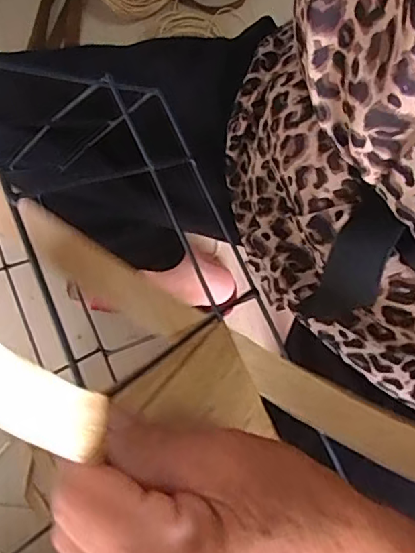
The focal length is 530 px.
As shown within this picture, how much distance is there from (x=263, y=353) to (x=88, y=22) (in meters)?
0.859

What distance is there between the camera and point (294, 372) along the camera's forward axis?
0.311 m

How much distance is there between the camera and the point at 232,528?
18.6 cm

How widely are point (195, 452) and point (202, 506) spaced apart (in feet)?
0.068

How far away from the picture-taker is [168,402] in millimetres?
261

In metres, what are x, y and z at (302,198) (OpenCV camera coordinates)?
(0.057, -0.050, 0.316)

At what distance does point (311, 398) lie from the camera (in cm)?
30.4

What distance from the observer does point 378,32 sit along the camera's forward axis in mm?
194

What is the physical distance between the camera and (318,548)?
19.2 centimetres

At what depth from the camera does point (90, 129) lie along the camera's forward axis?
381 millimetres

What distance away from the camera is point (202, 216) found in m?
0.477

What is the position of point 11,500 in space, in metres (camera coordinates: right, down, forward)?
(-0.252, 0.269, 0.760)

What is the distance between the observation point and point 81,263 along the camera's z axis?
11.29 inches

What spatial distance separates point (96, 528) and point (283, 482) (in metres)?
0.062

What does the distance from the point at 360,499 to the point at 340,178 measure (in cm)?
15.8

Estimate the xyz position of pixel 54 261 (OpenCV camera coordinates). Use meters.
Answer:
(-0.079, -0.011, 0.276)
